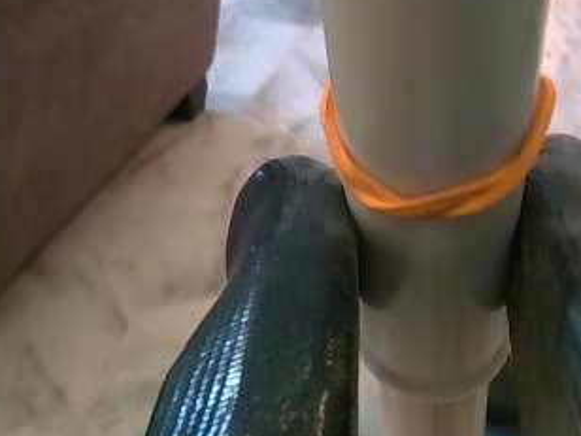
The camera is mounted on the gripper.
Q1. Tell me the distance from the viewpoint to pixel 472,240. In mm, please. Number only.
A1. 83

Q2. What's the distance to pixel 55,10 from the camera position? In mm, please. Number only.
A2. 923

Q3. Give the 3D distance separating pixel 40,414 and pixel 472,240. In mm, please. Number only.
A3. 988

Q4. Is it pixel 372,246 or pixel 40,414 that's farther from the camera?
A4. pixel 40,414

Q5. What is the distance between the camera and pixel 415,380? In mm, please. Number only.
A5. 109

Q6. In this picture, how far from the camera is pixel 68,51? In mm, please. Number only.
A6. 961

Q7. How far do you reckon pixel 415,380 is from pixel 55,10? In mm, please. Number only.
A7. 905

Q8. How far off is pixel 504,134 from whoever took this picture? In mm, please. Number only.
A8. 73

